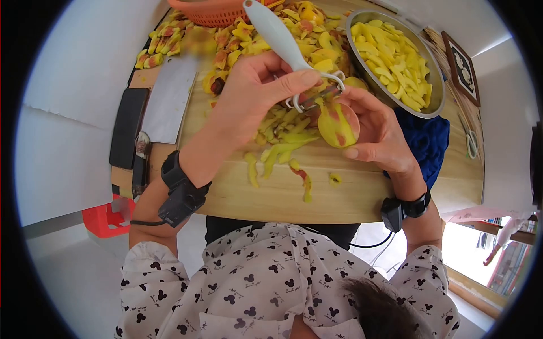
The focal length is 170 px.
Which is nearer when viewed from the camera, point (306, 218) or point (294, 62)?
point (294, 62)

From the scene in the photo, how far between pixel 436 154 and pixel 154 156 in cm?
53.5

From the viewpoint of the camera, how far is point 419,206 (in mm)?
212

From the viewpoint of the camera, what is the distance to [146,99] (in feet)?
0.804

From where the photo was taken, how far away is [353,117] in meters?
0.162

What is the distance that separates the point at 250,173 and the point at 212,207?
8.5cm

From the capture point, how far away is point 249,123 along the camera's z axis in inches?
6.33

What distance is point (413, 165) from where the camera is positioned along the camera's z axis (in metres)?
0.195

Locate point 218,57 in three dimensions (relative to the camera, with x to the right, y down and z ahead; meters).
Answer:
(-0.106, -0.188, 0.244)

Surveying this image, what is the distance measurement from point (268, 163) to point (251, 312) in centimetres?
20.9

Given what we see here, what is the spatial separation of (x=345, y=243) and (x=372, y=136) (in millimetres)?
382

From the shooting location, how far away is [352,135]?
0.549ft

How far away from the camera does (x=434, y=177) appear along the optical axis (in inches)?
10.59

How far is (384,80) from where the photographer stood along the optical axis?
0.706 ft

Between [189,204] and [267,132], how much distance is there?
15.3 centimetres

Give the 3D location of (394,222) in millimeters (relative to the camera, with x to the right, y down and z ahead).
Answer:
(195, 97, 236)

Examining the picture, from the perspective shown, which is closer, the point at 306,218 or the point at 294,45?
the point at 294,45

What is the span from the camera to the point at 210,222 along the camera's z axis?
471 mm

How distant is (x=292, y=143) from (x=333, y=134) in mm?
103

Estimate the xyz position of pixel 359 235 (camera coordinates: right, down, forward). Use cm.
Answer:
(56.1, 48.9, 105.5)
